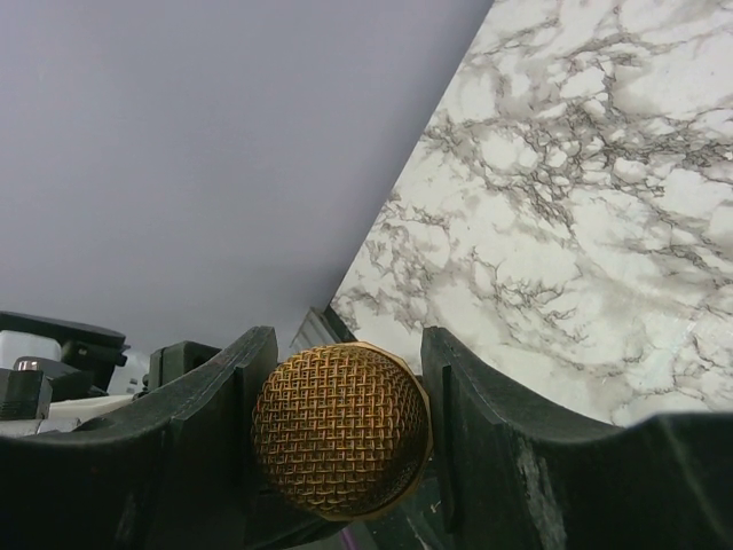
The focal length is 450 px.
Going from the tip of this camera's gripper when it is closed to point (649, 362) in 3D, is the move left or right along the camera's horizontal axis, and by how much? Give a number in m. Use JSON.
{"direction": "right", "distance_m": 0.249}

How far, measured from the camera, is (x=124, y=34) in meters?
0.57

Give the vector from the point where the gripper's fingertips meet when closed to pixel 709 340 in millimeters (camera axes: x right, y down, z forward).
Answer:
(279, 31, 208)

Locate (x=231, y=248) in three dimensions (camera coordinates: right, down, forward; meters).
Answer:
(-0.230, -0.049, 0.750)

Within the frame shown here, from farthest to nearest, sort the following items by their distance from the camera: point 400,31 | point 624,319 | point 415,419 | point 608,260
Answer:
point 400,31
point 608,260
point 624,319
point 415,419

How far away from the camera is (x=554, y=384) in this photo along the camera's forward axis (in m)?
0.45

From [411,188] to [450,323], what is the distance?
0.26 m

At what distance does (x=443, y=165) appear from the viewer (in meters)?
0.69

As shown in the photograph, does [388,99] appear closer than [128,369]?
No

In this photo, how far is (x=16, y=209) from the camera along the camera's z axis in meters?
0.59

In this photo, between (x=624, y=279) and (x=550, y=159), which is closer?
(x=624, y=279)

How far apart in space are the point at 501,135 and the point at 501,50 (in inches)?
6.19

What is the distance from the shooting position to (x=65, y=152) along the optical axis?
59.2cm

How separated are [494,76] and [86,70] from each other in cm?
56.0

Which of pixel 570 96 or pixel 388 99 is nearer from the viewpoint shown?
pixel 570 96

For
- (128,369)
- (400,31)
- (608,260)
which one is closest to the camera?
(608,260)

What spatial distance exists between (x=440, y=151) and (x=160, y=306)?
51.8 cm

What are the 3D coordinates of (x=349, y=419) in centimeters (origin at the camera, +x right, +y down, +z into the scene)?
(-0.5, 3.5, 11.1)

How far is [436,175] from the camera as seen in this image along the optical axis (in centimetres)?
70.0

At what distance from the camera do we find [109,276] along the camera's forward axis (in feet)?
2.23

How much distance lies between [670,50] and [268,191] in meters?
0.56

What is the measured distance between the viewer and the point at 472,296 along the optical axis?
1.862ft

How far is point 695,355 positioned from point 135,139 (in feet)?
2.29

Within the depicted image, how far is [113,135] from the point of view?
0.61 meters

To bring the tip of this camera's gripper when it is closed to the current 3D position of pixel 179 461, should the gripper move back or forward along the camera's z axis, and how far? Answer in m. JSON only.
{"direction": "back", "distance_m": 0.105}

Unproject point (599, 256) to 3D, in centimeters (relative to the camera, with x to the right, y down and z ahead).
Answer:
(23.2, -2.2, 45.2)

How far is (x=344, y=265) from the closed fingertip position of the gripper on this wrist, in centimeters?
70.9
